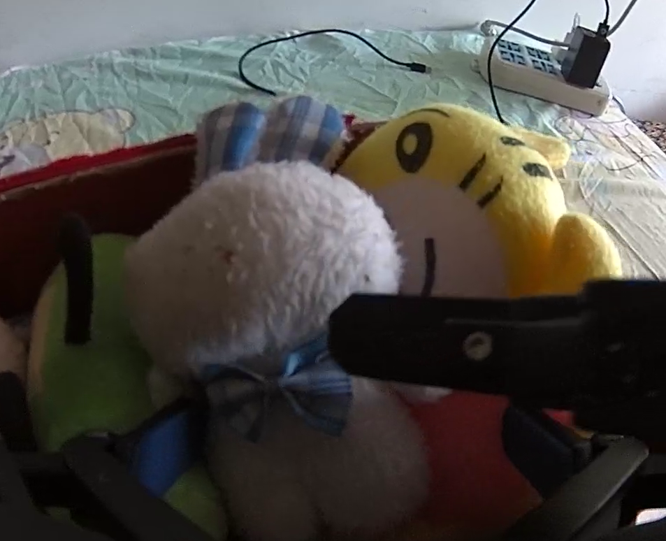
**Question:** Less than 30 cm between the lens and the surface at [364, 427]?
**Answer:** Yes

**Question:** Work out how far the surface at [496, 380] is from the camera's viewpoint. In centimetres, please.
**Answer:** Around 8.7 cm

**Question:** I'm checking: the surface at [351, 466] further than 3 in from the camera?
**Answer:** Yes

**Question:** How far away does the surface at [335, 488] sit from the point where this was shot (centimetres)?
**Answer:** Around 13.7 cm

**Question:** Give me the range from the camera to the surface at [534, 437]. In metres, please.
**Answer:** Around 0.111 m

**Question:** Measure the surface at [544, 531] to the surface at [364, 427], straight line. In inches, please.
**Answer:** Around 3.1 in

